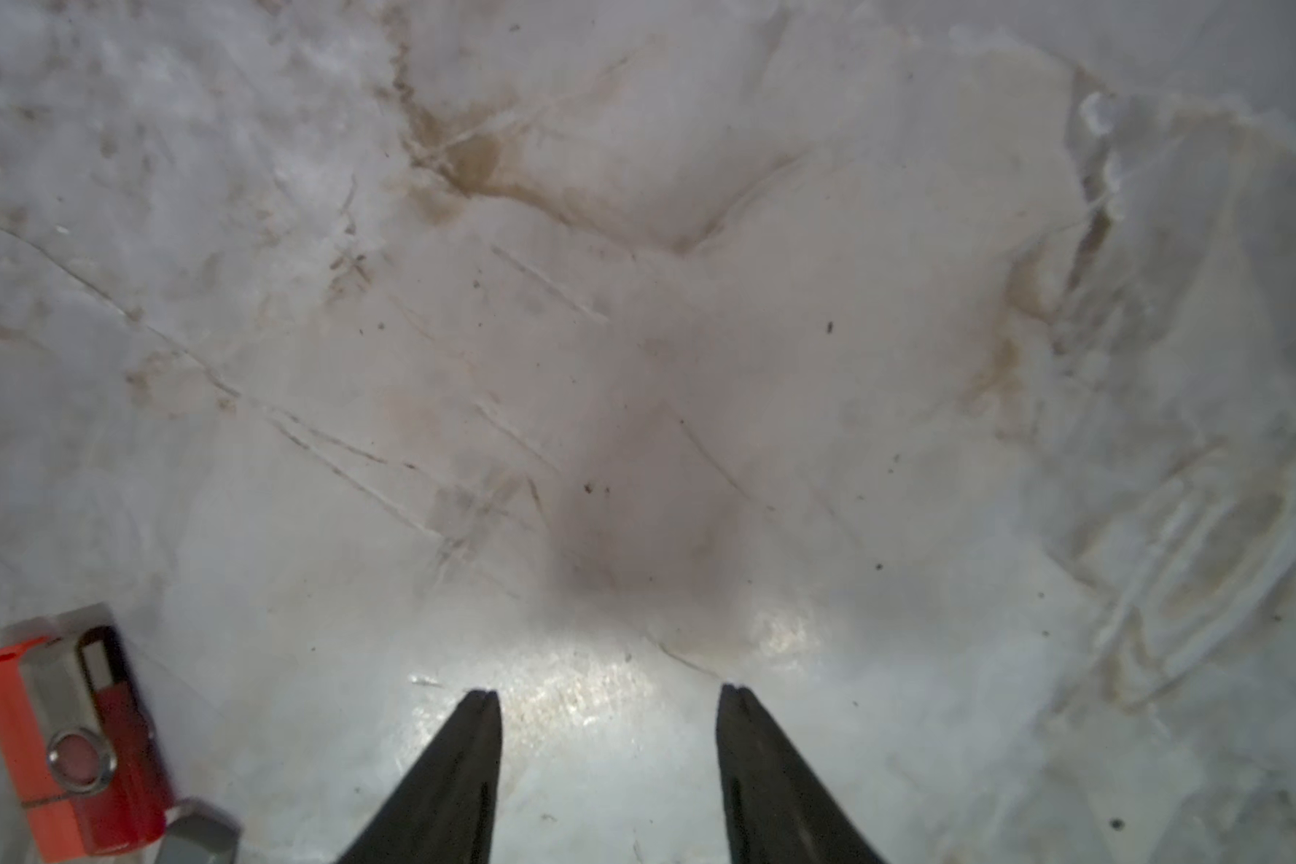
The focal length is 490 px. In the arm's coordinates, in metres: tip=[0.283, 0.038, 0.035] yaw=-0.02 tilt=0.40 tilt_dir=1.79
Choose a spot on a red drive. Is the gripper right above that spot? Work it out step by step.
Red drive: at (70, 724)
Spot straight below the gripper: (625, 648)
Error right in the picture ≈ -0.139 m
Error up in the picture ≈ -0.021 m
Picture right, in the arm's axes = (cos(yaw), sin(yaw)) = (cos(-0.02), sin(-0.02)) = (1.000, -0.020)
Picture up, in the arm's axes = (-sin(yaw), cos(yaw)) = (0.020, 1.000)
Move = error right × picture right + error up × picture up = -0.139 × (1.000, -0.020) + (-0.021) × (0.020, 1.000) = (-0.139, -0.018) m
Target = tip + move = (0.283, 0.038) + (-0.139, -0.018) = (0.144, 0.020) m
Length of the move = √((-0.139)² + (-0.018)²) = 0.140 m
Lined up (within 0.02 m)? 0.140 ≥ 0.02, so no
